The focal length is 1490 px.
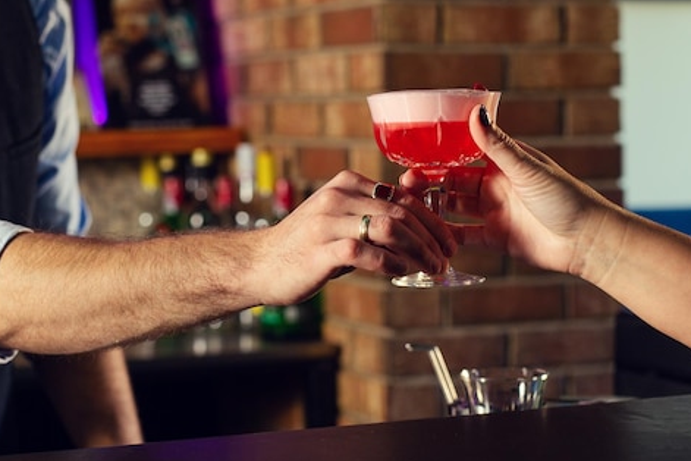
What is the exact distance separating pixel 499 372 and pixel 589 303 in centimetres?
146

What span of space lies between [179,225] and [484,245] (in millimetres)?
1761

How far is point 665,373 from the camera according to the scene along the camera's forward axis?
9.28 feet

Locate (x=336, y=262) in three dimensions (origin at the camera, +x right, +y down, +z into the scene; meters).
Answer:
(-0.01, 0.03, 1.34)

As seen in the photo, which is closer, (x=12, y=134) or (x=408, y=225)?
(x=408, y=225)

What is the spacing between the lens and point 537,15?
2922 millimetres

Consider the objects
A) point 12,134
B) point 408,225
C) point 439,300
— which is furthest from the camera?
point 439,300

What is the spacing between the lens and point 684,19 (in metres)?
3.85

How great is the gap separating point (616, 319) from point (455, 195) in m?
1.51

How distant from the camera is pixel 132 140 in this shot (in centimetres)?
328

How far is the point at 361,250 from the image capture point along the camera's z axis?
133 cm

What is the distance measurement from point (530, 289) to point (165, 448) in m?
1.69

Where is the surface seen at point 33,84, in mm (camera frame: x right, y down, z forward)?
(-443, -207, 2104)

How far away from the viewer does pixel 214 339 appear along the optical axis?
3078 mm

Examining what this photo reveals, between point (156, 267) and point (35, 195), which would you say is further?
point (35, 195)

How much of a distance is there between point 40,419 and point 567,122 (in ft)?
3.99

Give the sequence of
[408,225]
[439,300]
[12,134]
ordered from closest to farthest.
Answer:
[408,225]
[12,134]
[439,300]

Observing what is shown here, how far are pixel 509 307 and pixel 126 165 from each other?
3.25ft

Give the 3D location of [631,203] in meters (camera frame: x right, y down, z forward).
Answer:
(0.73, -0.07, 3.83)

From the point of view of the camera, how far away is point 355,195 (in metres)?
1.36

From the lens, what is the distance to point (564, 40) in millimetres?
2950

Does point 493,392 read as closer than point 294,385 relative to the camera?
Yes

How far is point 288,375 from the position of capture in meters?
3.10
